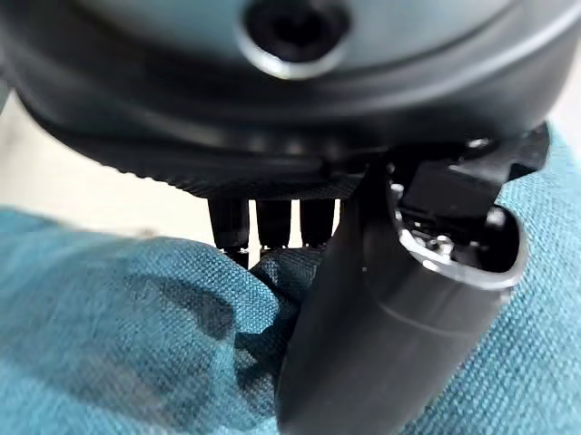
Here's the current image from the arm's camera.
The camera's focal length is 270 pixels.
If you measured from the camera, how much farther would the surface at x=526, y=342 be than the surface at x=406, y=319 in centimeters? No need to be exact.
roughly 2 cm

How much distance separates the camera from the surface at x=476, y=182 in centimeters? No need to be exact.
roughly 6 cm

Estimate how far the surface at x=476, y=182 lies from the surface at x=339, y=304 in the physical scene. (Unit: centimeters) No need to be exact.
roughly 4 cm

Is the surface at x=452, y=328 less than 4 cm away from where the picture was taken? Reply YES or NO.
NO

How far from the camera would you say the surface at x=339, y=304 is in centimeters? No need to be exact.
roughly 7 cm

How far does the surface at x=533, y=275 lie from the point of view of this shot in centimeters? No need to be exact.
roughly 9 cm

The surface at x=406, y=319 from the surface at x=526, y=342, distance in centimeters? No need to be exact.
roughly 5 cm

